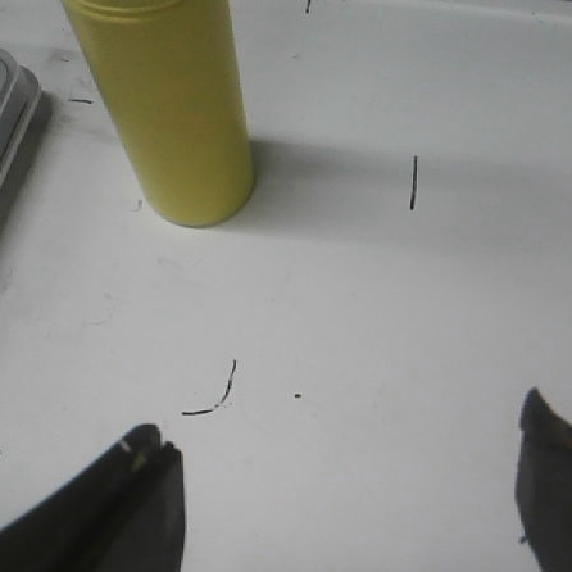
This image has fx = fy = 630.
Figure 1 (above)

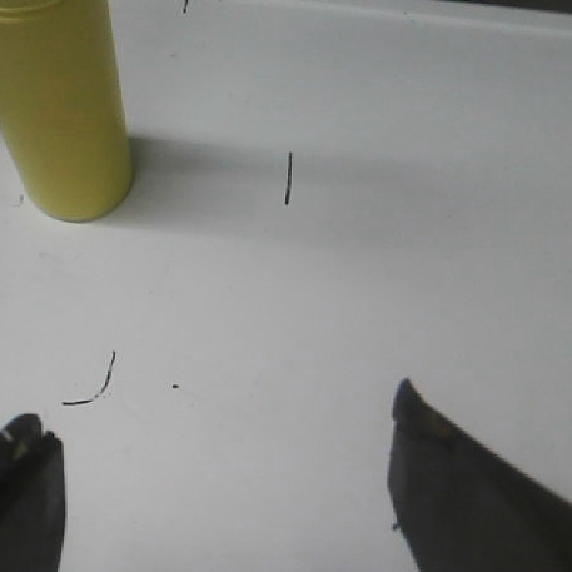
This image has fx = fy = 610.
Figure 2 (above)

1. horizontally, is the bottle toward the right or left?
Left
